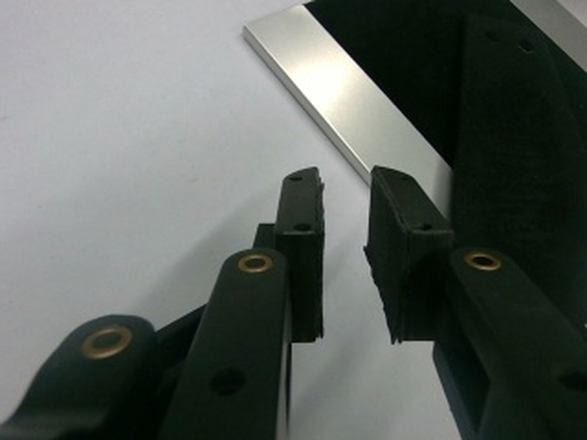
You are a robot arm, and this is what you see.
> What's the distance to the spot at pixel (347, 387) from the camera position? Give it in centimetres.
Approx. 11.5cm.
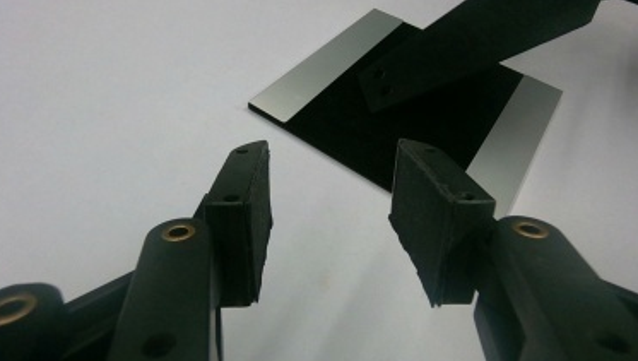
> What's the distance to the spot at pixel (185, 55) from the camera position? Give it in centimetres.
Approx. 25.6cm.
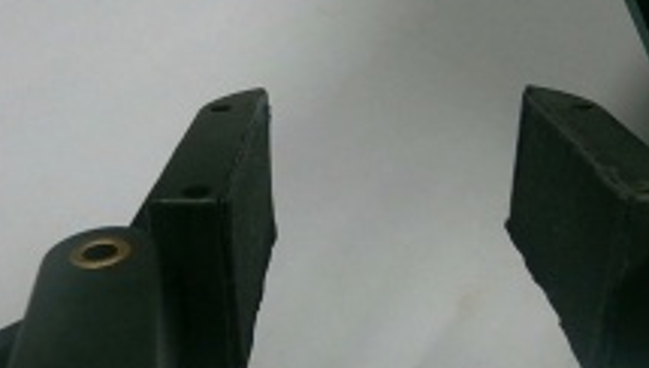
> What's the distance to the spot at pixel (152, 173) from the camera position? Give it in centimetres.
Approx. 19.3cm.
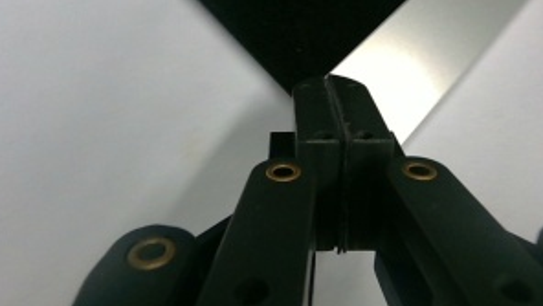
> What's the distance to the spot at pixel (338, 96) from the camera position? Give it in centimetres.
Approx. 9.7cm.
